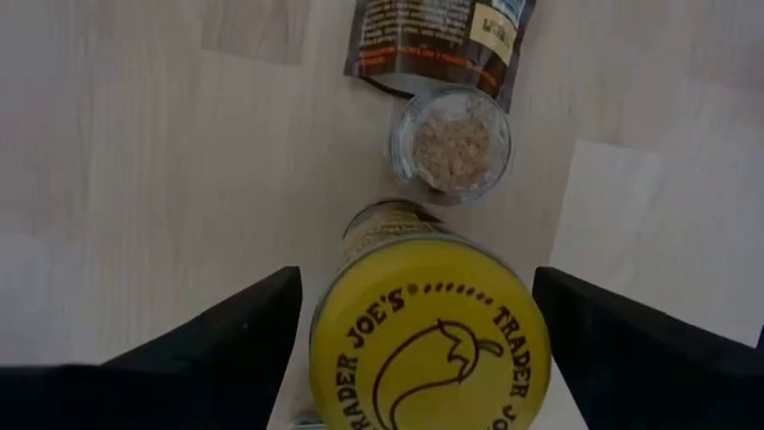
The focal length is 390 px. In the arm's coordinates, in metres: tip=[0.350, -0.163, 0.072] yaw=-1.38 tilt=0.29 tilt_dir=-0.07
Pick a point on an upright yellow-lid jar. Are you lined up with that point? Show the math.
Upright yellow-lid jar: pixel (420, 329)
Spot straight below the gripper: (420, 286)
Gap right in the image ≈ -0.006 m
Gap up in the image ≈ 0.001 m
Image right, in the arm's axes = (cos(yaw), sin(yaw)) = (cos(-1.38), sin(-1.38)) = (0.190, -0.982)
Image up, in the arm's axes = (-sin(yaw), cos(yaw)) = (0.982, 0.190)
Move = gap right · image right + gap up · image up = -0.006 · (0.190, -0.982) + 0.001 · (0.982, 0.190) = (0.000, 0.006) m
Target = tip + move = (0.350, -0.163) + (0.000, 0.006) = (0.350, -0.157) m
Length of the move = √(0.000² + 0.006²) = 0.006 m
Lined up (within 0.02 m)? 0.006 < 0.02, so yes
